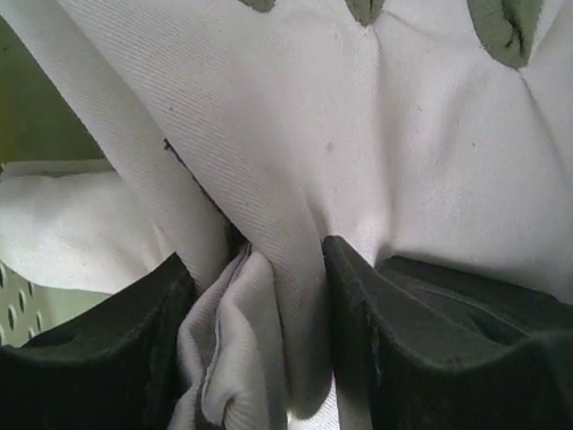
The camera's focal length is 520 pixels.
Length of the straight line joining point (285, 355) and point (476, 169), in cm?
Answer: 6.7 cm.
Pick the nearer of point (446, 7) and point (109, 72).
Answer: Point (109, 72).
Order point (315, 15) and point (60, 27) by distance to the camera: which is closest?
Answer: Point (60, 27).
